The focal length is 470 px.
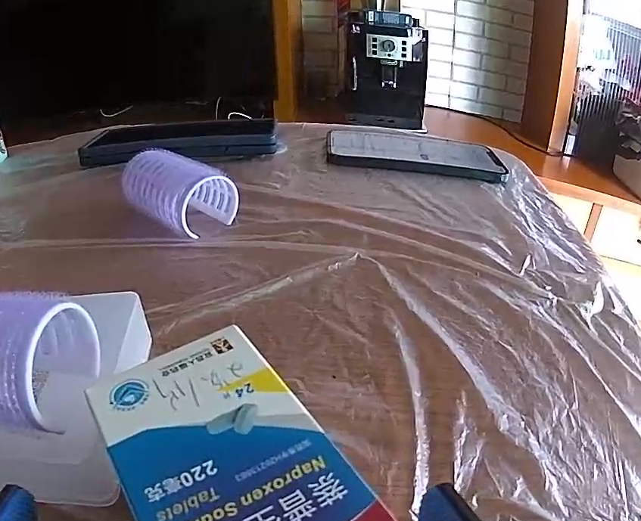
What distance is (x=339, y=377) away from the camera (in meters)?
0.17

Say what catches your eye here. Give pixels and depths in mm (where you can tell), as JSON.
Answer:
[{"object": "clear container", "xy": [58, 453]}, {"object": "opened blue-and-white Naproxen tablet box", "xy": [255, 506], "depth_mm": 81}]

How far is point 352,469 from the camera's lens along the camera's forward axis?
3.51 inches

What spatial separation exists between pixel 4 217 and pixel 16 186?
5.9 cm

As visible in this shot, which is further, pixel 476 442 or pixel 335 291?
pixel 335 291

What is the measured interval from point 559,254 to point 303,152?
20.3 centimetres

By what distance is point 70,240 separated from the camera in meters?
0.25

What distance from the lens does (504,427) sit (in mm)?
155

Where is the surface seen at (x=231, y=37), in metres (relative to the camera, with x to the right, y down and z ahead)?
(-0.216, -0.648, 1.213)

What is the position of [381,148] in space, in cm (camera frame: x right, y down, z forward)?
(5.0, -8.9, 36.3)

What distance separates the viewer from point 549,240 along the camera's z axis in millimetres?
278

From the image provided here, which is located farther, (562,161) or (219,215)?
(562,161)

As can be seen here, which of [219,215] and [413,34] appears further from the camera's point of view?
[413,34]

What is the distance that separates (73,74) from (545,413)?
1549mm

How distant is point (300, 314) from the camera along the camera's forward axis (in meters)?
0.20

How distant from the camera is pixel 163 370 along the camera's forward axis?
109 mm

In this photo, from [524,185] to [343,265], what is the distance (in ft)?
0.68

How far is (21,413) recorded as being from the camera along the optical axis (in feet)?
0.32
